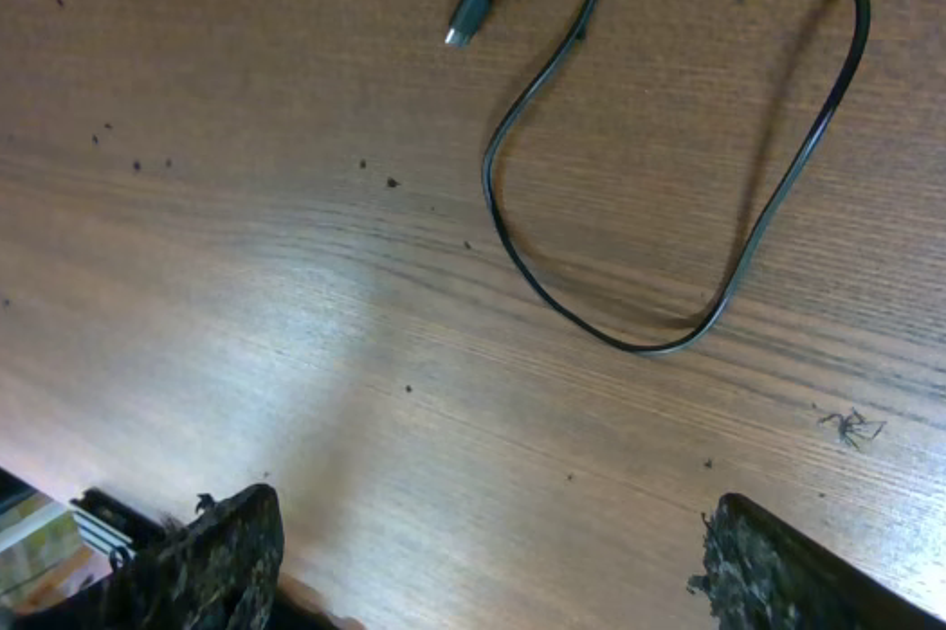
1. What's the sideways correction so the jaws line up with the small plug in centimetres? Return JSON. Use signs: + is right.
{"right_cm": -1.1}
2. How much further along its pointing direction must the tool tip go to reach the level of the small plug in centimetres? Return JSON.
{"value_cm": 16.6}
3. Need the vertical delta between the gripper's pointing axis and the small plug in tool coordinates. Use centimetres. Return JSON. Count down as positive.
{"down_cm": -8.1}
